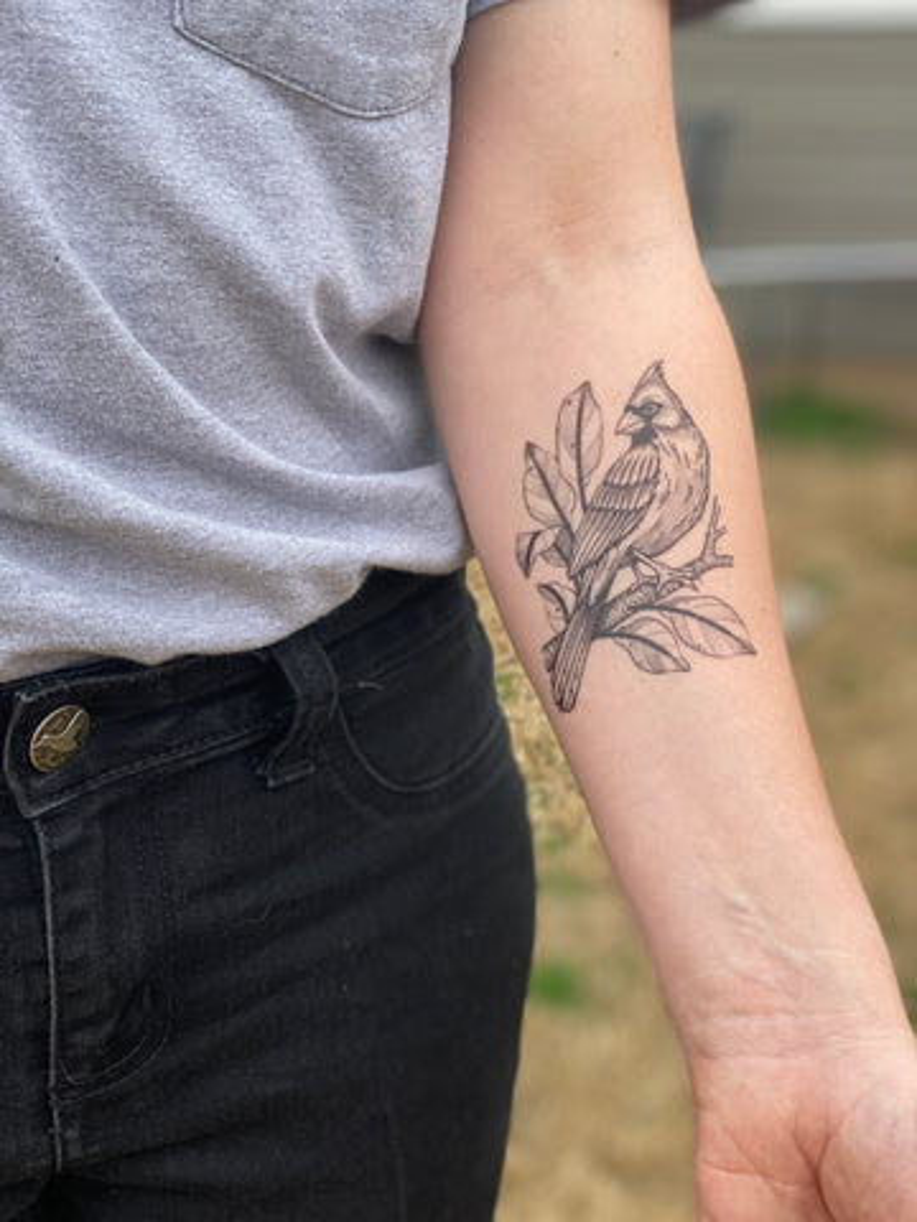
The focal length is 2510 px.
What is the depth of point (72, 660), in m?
0.79
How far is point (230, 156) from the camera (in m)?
0.80
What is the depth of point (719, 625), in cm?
82.9
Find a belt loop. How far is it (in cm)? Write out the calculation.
Location: (306, 709)
Edge pixels: (291, 782), (312, 632)
Span in pixels = sqrt((312 - 291)^2 + (782 - 632)^2) = 151 px
Actual span: about 5.0 cm
Distance from the camera = focal length * actual span / span in pixels = 2510 * 5.0 / 151 = 83.1 cm
